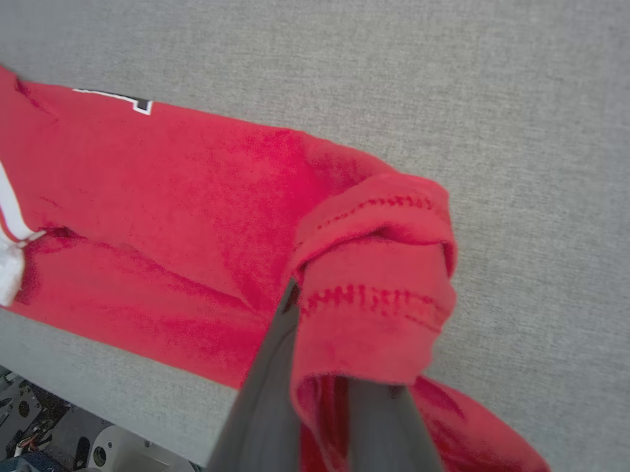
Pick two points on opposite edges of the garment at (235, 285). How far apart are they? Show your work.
Actual size ≈ 14.4 cm
Endpoints: (197, 374), (301, 132)
Apparent size = √((301 − 197)² + (374 − 132)²) = 263 px
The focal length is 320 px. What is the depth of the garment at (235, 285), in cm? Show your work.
Depth = focal length × actual size / apparent size = 320 × 14.4 / 263 = 17.5 cm
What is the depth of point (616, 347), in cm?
13.4
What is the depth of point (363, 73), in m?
0.17
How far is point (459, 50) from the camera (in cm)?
15.5
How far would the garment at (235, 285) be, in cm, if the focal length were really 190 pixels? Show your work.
Depth = focal length × actual size / apparent size = 190 × 14.4 / 263 = 10.4 cm
